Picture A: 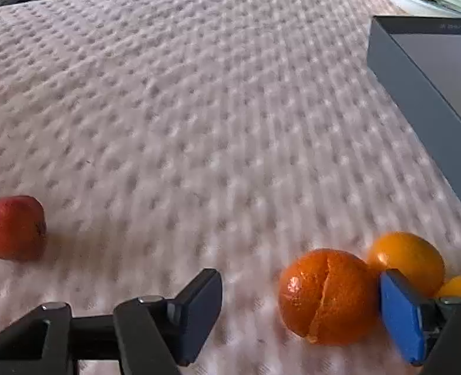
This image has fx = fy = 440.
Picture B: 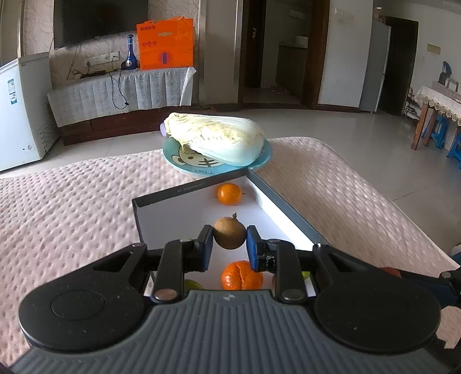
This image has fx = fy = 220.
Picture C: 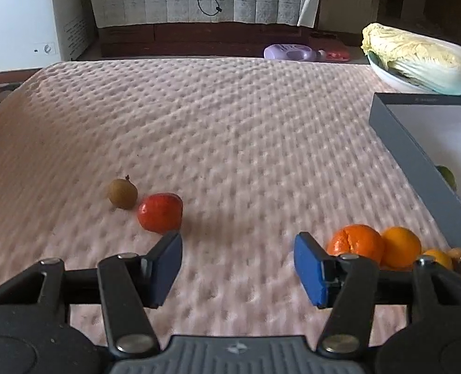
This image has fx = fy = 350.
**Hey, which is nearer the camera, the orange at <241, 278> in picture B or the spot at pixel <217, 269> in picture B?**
The orange at <241, 278> in picture B is nearer.

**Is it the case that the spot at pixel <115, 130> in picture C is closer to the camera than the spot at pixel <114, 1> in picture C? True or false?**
true

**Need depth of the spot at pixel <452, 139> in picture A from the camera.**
The camera is 22.0 centimetres from the spot at pixel <452, 139> in picture A.

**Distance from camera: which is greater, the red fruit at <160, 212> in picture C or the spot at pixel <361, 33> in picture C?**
Farther: the spot at pixel <361, 33> in picture C

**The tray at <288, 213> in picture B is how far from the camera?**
About 25.6 centimetres from the camera.

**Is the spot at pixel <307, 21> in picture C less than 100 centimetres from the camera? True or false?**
false

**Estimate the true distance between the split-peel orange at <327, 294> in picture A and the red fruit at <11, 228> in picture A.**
Around 14.4 centimetres.

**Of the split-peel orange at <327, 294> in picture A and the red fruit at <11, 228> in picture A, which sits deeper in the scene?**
Farther: the red fruit

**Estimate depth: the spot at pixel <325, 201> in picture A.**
It's roughly 22.7 centimetres from the lens.

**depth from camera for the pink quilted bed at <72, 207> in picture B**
Depth: 28.7 centimetres.

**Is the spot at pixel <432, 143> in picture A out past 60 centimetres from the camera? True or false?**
false

